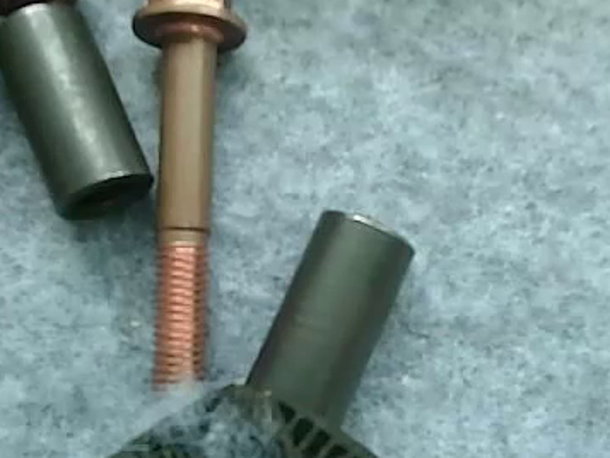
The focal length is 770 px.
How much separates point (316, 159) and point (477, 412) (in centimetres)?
5.5

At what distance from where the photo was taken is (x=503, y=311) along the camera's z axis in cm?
14.0

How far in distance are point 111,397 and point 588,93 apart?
105 millimetres

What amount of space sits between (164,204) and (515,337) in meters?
0.07

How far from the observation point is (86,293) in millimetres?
139

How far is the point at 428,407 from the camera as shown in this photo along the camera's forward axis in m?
0.14

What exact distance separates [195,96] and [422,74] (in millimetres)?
44

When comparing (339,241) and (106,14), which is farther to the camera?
(106,14)

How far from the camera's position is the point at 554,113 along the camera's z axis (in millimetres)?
148

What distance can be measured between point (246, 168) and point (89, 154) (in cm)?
3.0

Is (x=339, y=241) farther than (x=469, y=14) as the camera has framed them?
No

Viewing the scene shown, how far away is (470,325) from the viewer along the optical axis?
140 mm

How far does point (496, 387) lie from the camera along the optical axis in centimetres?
13.8

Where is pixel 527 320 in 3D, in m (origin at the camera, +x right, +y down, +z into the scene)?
(0.041, 0.017, 0.140)

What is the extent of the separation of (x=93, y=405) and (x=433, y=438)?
0.06m

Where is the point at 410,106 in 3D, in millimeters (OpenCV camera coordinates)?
(20, -23, 147)

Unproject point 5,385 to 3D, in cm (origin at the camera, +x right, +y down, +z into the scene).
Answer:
(-5.3, 2.8, 13.6)

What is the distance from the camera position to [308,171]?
144 millimetres

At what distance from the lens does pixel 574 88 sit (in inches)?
5.86

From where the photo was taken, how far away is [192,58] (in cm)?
13.6
